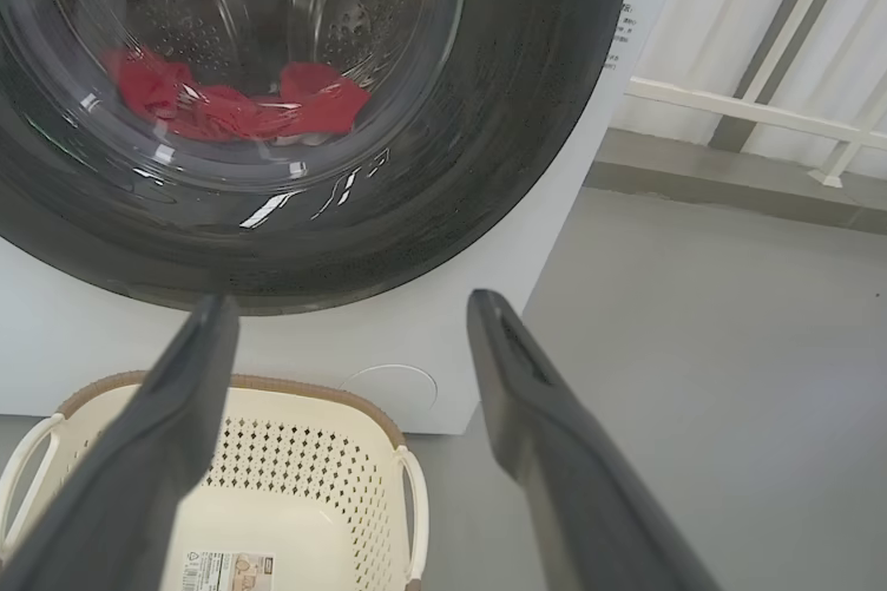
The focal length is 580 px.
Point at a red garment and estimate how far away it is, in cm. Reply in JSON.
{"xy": [207, 113], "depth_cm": 51.9}
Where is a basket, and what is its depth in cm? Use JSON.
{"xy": [295, 509], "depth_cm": 59.6}
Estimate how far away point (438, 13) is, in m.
0.425
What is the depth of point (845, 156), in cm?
158.2
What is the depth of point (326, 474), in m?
0.588
